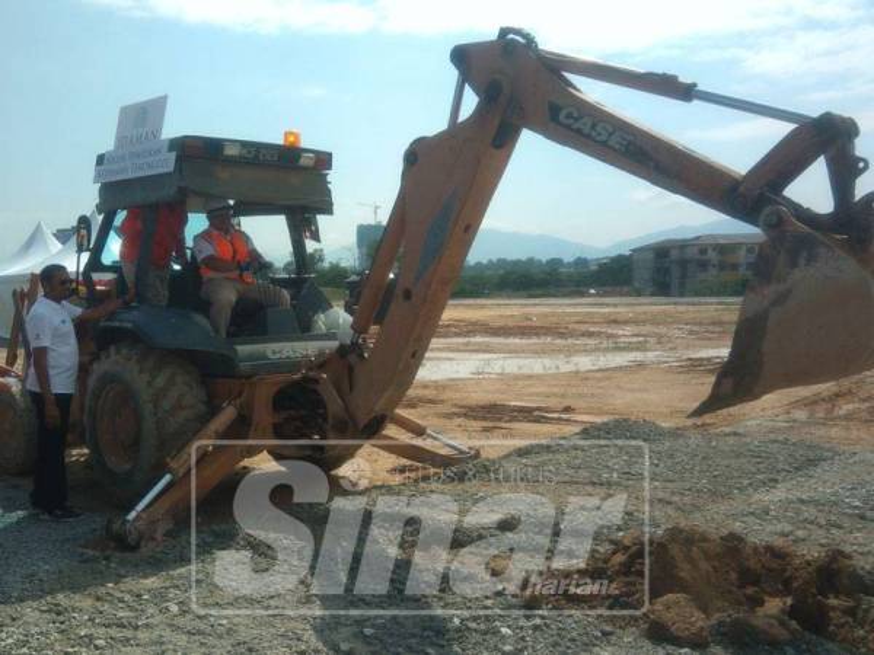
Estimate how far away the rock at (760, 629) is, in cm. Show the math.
Edge pixels: (722, 627), (798, 631)
Real size ≈ 33.5 cm
Size in the image = sqrt((798 - 722)^2 + (631 - 627)^2) = 76 px
Focal length ≈ 1090 px
Distance = focal length * real size / size in the image = 1090 * 33.5 / 76 = 480.5 cm
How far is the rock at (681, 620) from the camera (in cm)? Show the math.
Edge pixels: (645, 620), (709, 620)
Real size ≈ 28.5 cm
Size in the image = 709 - 645 = 64 px
Distance = focal length * real size / size in the image = 1090 * 28.5 / 64 = 485.4 cm
